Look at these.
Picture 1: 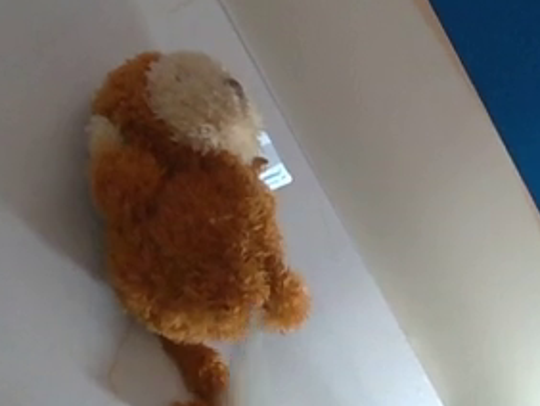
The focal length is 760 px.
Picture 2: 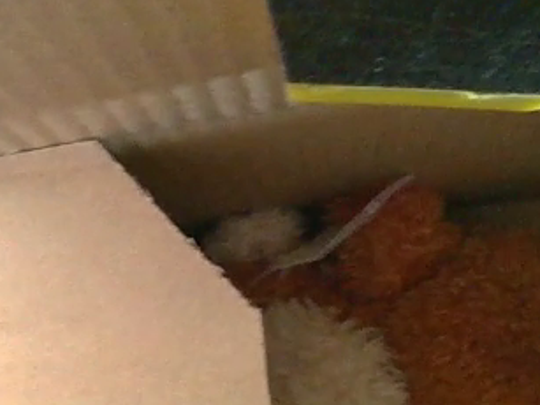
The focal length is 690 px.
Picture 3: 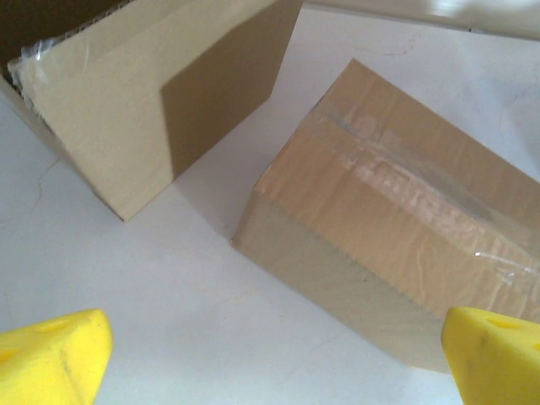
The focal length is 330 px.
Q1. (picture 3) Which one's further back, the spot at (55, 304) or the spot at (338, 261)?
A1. the spot at (55, 304)

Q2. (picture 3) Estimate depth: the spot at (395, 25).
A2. 0.506 metres

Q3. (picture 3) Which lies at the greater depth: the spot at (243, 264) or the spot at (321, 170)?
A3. the spot at (243, 264)

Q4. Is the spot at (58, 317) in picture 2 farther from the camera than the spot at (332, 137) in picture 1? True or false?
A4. false

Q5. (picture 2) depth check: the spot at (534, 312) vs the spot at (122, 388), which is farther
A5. the spot at (534, 312)

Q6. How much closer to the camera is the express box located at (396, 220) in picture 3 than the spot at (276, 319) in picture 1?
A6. 0.207 metres

